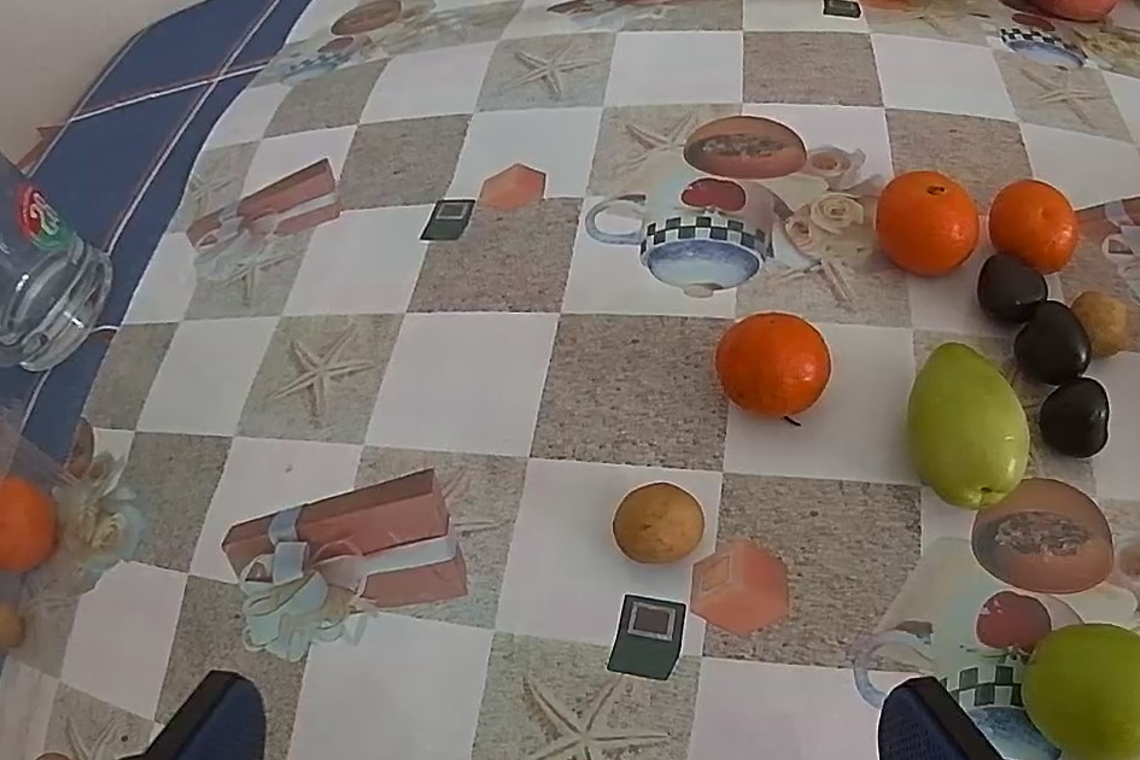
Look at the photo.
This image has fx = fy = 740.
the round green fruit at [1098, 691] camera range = 15.4 centimeters
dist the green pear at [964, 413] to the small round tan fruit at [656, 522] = 9.7 centimeters
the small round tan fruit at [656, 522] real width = 2.7 centimeters
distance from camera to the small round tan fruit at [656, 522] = 21.1 centimeters
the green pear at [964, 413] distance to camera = 19.4 centimeters
